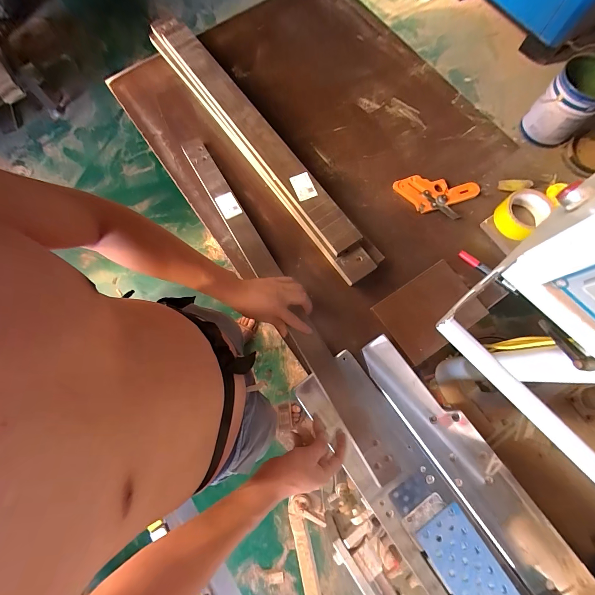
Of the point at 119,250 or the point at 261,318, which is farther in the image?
the point at 261,318

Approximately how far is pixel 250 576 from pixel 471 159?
1703mm

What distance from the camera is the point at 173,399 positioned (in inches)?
13.81

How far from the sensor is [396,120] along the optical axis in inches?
29.66

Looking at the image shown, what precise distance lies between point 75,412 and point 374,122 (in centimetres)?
83.6

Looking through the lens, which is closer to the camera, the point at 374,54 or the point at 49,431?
the point at 49,431

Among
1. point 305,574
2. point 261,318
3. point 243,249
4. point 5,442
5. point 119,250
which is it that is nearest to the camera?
point 5,442

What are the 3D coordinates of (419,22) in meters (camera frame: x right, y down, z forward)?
(0.816, -1.829, 1.987)

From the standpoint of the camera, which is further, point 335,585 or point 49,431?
point 335,585

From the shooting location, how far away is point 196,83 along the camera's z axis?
0.722 metres

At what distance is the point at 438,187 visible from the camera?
0.701m

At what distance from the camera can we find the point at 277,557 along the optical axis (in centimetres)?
127.0

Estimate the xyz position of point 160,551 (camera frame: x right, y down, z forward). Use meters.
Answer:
(-0.171, 0.318, 0.373)

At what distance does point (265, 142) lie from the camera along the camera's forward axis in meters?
0.657

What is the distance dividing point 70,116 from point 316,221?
7.337 feet

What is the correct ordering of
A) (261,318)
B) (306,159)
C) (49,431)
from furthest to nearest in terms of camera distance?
(306,159) > (261,318) > (49,431)

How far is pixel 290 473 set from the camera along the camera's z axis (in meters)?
0.443

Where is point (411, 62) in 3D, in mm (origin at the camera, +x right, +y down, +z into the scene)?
(307, -633, 805)

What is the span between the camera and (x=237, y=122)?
0.676 m

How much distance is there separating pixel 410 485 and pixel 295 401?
912 mm

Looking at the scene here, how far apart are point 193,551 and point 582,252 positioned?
0.534 meters

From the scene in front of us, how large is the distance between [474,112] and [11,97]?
2.194 metres

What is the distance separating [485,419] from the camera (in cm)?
93.0
